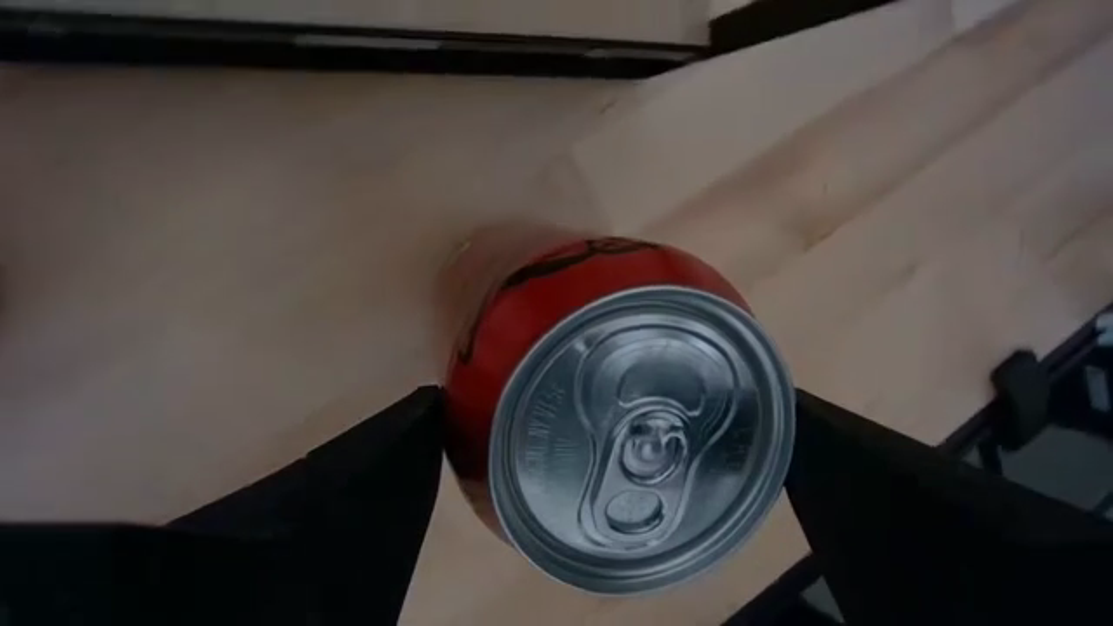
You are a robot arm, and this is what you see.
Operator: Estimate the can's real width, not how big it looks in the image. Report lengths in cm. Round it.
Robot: 6
